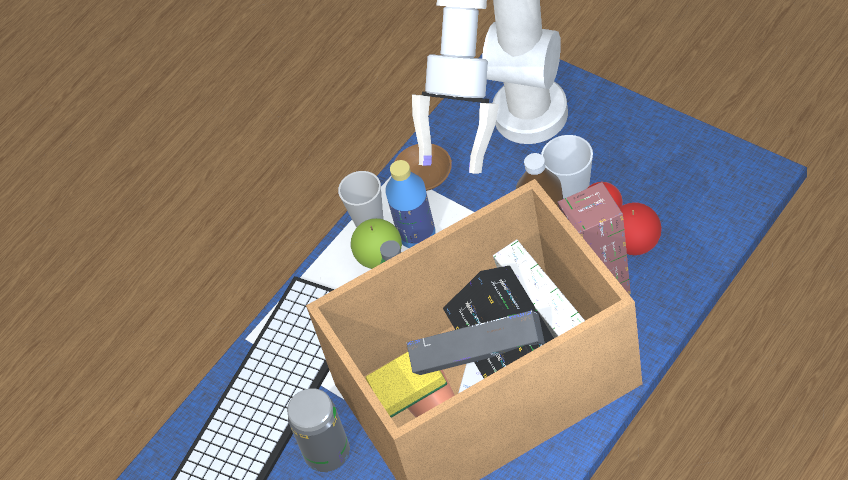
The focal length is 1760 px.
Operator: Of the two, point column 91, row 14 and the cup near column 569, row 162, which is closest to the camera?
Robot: The cup near column 569, row 162
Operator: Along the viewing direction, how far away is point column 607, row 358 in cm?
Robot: About 248 cm
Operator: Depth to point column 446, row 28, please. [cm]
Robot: About 248 cm
